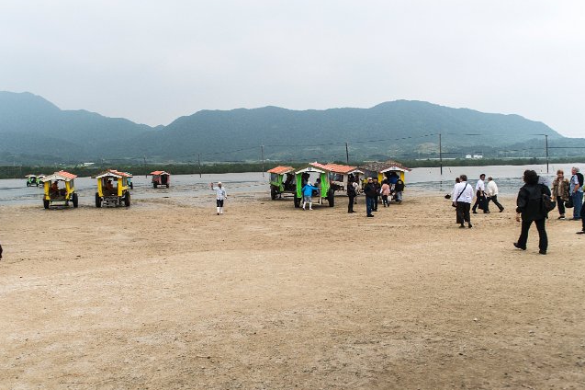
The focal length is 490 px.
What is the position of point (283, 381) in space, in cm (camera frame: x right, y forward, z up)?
(-8, 410, -158)

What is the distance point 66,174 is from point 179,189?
24.4 metres

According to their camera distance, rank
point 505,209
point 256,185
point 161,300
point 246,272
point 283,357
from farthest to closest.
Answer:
point 256,185 > point 505,209 > point 246,272 > point 161,300 > point 283,357

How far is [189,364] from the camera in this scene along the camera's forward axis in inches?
178

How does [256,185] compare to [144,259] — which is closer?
[144,259]

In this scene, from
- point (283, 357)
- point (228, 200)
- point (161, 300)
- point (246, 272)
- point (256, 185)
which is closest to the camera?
point (283, 357)

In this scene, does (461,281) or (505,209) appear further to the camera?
(505,209)

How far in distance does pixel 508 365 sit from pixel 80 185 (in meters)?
82.8

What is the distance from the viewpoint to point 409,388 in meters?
3.91

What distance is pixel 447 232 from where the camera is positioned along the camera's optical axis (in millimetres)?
14430

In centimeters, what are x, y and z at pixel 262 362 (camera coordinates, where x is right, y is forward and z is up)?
(-28, 451, -156)

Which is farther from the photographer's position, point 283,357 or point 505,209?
point 505,209

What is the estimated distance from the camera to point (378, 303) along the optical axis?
6.53 m

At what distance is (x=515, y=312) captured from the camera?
5.90m

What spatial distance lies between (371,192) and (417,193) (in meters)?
19.0

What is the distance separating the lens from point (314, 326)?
5.55 meters

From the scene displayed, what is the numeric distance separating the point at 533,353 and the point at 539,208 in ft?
19.8

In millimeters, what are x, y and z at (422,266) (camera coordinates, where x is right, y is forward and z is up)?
(2408, 9058, -1321)

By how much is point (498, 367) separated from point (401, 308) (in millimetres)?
1980

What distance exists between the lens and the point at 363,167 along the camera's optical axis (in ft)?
108

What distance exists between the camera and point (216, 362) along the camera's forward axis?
4.54 metres

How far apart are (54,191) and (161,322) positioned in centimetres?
2727

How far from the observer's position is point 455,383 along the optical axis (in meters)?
3.99
